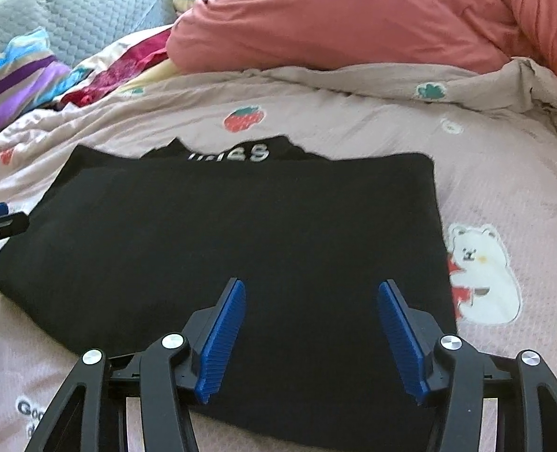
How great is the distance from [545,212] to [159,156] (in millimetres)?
409

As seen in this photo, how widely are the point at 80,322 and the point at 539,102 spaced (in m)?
0.59

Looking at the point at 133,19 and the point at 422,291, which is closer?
the point at 422,291

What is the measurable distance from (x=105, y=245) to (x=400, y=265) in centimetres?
22.2

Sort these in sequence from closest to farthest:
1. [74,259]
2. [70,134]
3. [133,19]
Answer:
[74,259], [70,134], [133,19]

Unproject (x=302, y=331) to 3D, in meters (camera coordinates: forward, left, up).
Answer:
(0.152, -0.012, -0.058)

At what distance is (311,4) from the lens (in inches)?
13.46

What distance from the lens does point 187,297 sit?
6.47 inches

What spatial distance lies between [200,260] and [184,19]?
24.20 inches

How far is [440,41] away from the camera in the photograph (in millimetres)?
307

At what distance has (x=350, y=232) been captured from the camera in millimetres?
195

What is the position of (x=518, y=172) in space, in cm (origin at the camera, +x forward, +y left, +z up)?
(22.3, -25.1, 5.5)

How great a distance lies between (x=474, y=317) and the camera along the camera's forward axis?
142mm

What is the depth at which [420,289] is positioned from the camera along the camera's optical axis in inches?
5.98

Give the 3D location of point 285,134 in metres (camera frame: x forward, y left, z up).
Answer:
(0.299, -0.006, 0.097)

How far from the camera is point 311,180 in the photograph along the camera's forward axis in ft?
0.78

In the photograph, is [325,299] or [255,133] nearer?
[325,299]

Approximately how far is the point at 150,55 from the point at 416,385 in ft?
3.38

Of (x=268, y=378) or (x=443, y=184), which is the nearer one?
(x=268, y=378)

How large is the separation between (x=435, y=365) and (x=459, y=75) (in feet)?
1.31

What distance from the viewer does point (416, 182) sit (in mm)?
202

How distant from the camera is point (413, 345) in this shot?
71mm

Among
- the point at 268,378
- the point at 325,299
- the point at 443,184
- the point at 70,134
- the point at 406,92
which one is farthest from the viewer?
the point at 70,134
